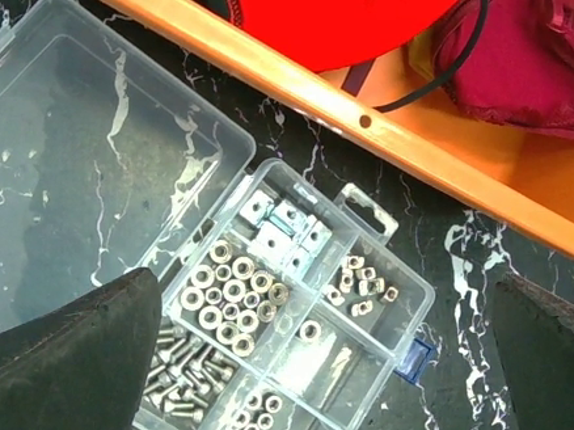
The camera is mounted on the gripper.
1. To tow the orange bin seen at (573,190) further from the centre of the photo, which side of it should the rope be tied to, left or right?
right
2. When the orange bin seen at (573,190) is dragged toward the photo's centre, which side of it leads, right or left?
left
